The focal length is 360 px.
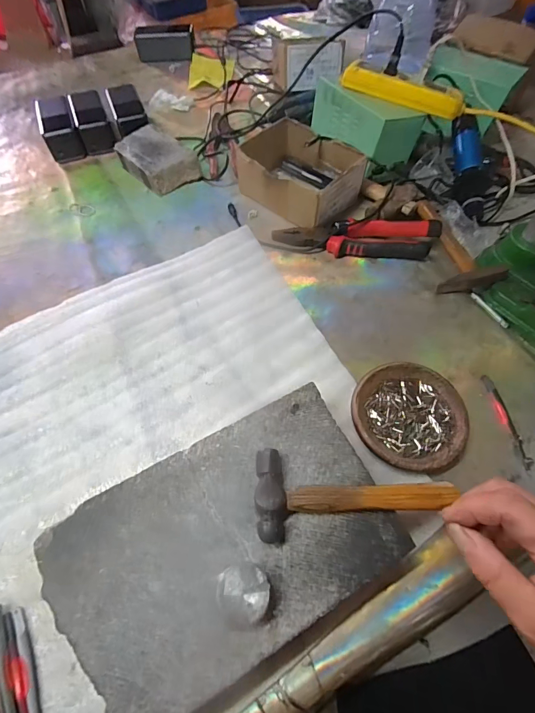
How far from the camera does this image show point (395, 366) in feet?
1.288

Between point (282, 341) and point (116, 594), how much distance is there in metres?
0.279

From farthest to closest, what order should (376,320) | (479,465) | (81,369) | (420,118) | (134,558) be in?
1. (420,118)
2. (376,320)
3. (81,369)
4. (479,465)
5. (134,558)

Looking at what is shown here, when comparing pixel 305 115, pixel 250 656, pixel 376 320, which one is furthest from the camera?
pixel 305 115

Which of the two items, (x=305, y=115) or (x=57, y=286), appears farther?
(x=305, y=115)

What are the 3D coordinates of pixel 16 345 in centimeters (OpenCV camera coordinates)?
(-28.8, -1.3, 41.7)

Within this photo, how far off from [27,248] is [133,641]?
0.512 meters

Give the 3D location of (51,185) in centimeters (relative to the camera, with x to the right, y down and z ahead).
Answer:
(-35.7, -28.3, 60.2)

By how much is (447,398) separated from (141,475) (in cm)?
30.7

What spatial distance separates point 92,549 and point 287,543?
0.142 m

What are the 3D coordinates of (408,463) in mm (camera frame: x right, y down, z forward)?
(131, 99, 337)

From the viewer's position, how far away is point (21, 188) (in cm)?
59.4

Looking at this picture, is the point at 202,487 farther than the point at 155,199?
No

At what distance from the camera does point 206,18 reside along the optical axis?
187.6 cm

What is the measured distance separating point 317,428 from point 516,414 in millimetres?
228

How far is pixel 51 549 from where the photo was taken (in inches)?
10.45

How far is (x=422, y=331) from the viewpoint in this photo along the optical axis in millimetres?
437

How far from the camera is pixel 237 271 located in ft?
1.611

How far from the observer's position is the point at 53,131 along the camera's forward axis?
613 mm

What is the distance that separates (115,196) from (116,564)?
0.539 meters

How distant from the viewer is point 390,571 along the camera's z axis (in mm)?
308

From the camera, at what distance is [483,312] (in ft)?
1.520

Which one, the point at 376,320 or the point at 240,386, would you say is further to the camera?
the point at 376,320
